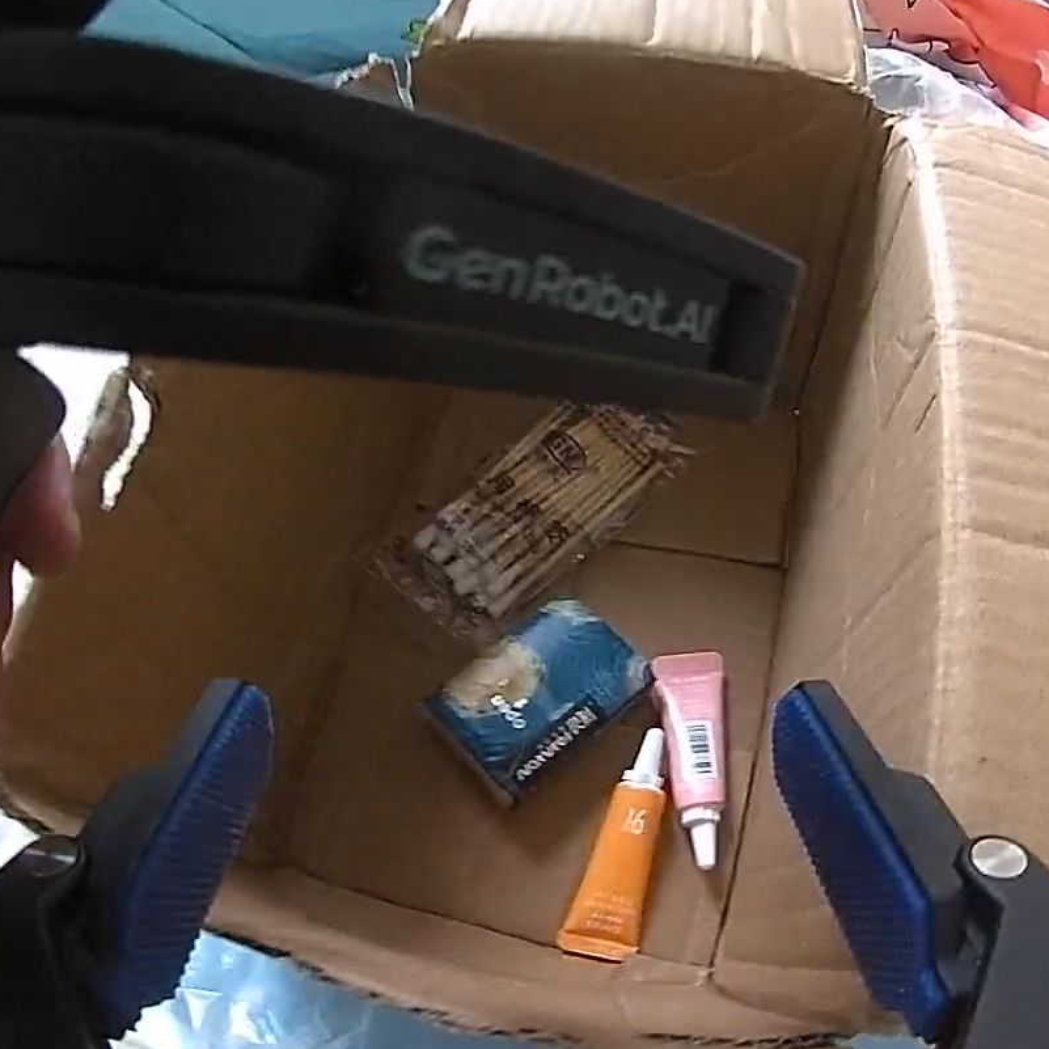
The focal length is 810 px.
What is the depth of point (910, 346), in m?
0.174
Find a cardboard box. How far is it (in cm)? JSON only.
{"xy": [977, 517], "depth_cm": 12.9}
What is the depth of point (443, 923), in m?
0.231
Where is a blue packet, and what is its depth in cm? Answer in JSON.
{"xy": [541, 689], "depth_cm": 25.1}
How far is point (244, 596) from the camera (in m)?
0.220
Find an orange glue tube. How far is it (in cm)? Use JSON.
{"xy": [607, 908], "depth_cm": 22.5}
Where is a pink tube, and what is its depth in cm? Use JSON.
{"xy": [686, 677], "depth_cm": 26.9}
